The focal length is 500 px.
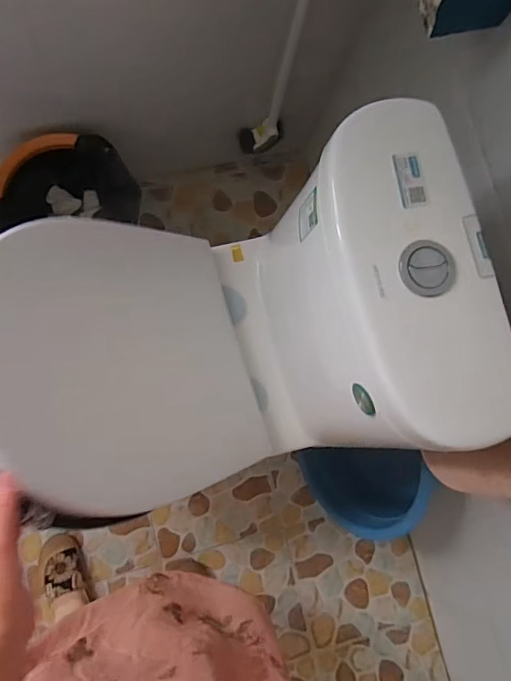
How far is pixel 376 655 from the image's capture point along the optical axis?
3.951 ft

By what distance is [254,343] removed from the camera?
832 mm

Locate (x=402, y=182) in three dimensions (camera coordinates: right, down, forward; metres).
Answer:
(0.153, -0.165, 0.543)

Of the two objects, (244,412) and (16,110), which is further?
(16,110)

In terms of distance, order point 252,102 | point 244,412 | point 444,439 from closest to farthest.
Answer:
point 444,439
point 244,412
point 252,102

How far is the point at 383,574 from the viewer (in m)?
1.230

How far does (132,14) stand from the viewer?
1.143m

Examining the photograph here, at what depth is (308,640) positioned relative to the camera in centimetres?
117.9

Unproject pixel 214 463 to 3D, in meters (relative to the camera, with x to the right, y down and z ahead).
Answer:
(-0.054, 0.160, 0.641)

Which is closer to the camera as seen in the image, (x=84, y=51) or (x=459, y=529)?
(x=459, y=529)

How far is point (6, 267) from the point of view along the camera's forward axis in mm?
472

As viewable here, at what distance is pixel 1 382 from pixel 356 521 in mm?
881

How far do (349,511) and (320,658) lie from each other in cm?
39.0

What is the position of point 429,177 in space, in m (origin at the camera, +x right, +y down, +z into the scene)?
(0.183, -0.172, 0.549)

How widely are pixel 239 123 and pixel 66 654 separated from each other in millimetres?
1190

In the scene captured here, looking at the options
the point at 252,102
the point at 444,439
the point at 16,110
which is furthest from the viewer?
the point at 252,102

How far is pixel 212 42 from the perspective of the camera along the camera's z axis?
1.207m

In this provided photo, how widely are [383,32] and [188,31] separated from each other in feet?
1.510

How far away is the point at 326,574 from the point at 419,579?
9.52 inches

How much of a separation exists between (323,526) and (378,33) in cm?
107.5

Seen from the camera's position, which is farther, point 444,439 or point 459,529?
point 459,529

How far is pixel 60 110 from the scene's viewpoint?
1.191 meters

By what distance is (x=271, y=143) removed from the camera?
1.213 m
